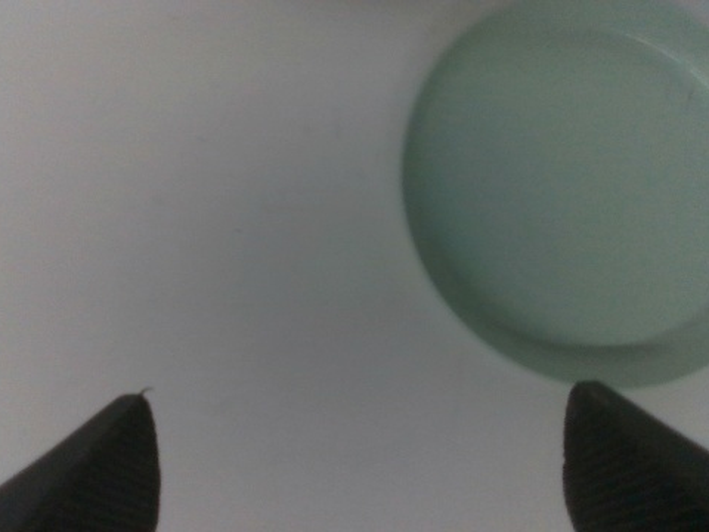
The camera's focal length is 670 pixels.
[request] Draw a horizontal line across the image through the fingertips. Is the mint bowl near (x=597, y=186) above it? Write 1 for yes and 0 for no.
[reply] 1.
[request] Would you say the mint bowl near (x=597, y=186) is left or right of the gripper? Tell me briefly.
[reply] From what I can see, right.
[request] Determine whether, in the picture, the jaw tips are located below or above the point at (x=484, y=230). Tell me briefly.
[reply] The jaw tips appear below the point at (x=484, y=230) in the picture.
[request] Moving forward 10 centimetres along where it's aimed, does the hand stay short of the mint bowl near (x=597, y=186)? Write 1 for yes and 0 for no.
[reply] 1
